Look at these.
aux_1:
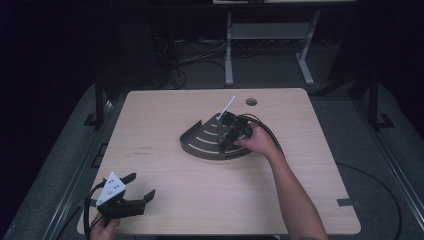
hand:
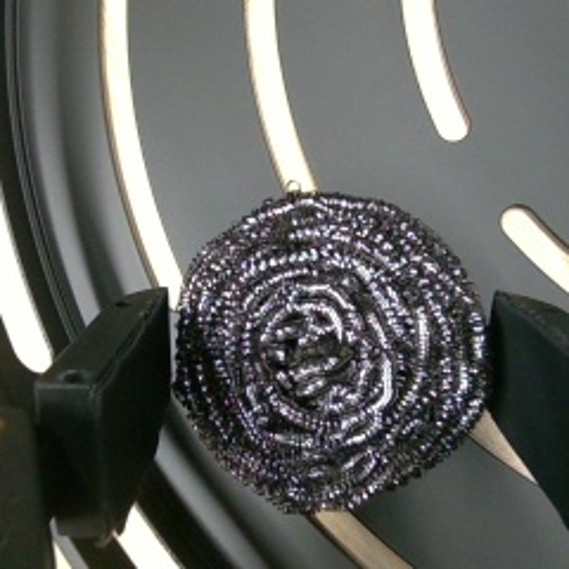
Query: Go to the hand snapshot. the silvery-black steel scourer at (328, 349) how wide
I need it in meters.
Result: 0.049
